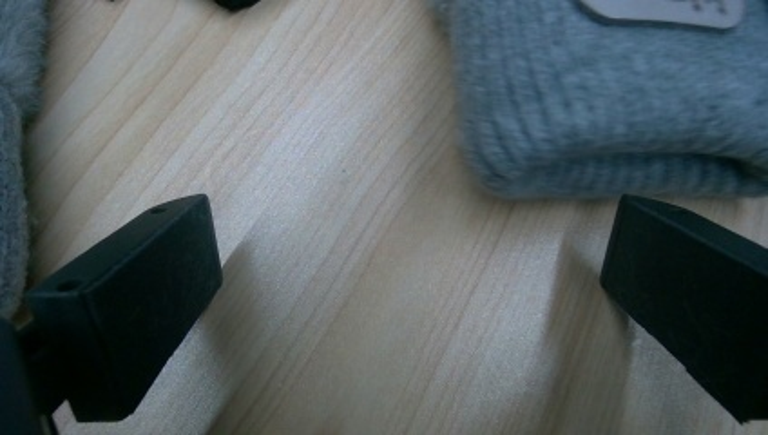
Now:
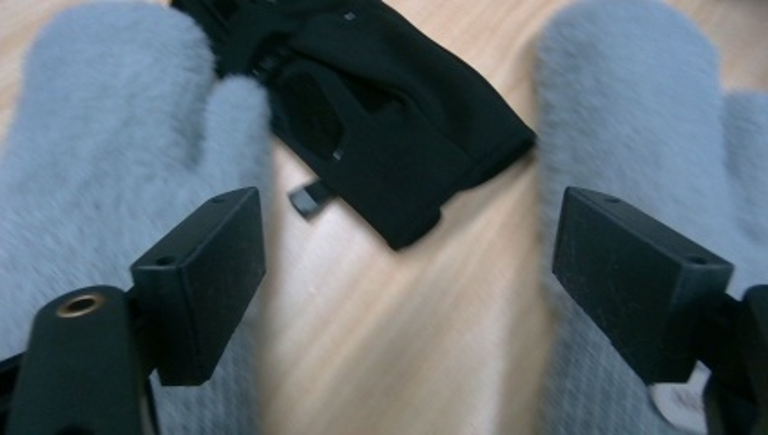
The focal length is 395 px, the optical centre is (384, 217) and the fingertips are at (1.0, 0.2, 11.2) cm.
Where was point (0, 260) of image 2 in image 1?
out of view
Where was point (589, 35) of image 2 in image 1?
out of view
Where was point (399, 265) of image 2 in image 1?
[237, 27]
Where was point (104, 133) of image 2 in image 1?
out of view
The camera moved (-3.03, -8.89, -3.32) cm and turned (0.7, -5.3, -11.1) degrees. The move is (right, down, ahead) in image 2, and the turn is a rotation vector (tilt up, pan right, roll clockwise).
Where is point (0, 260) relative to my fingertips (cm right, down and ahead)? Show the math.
In image 1: out of view, so can't triangulate
Depth: about 13.1 cm
Right of the camera = (x - centre x) * depth / focal length = (0 - 384) * 13.1 / 395 = -12.7 cm
Down from the camera = (y - centre y) * depth / focal length = (260 - 217) * 13.1 / 395 = 1.4 cm
Offset = (right, down, depth) - fingertips = (-12.7, 1.4, 13.1) - (1.0, 0.2, 11.2) = (-13.7, 1.2, 1.9) cm
Between the fingers? no
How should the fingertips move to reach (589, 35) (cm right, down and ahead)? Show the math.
In image 1: out of view, so can't triangulate
Depth: about 17.5 cm
Right of the camera: about 9.2 cm
Down from the camera: about -8.2 cm
Offset = (right, down, depth) - fingertips = (9.2, -8.2, 17.5) - (1.0, 0.2, 11.2) = (8.2, -8.4, 6.3) cm
Between the fingers? no
